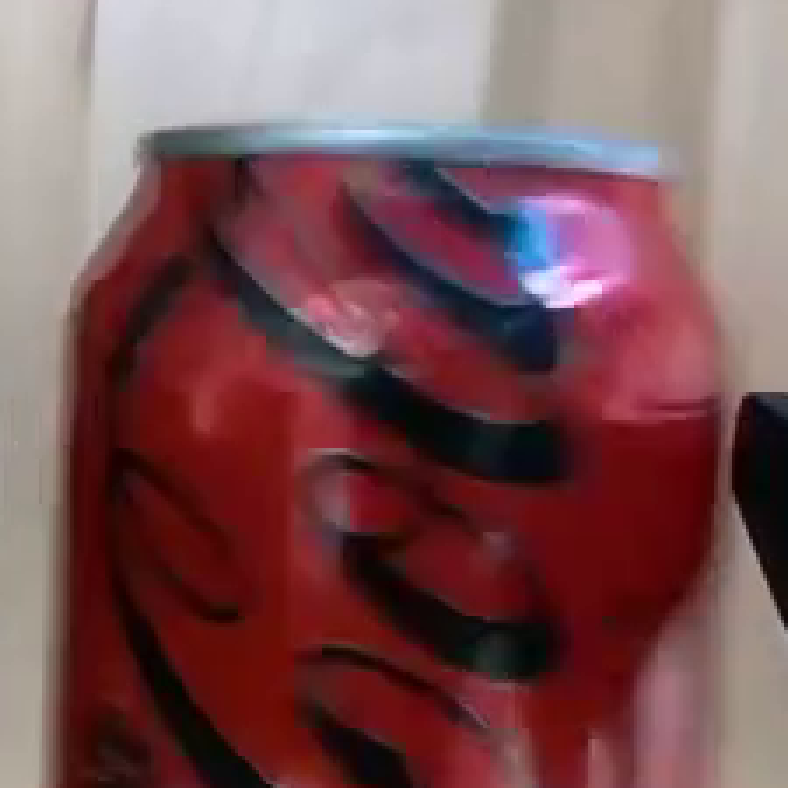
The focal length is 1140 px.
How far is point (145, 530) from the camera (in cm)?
9.0
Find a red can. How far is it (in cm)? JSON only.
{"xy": [369, 523], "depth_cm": 8.5}
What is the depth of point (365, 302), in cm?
8.7
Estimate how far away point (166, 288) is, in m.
0.094
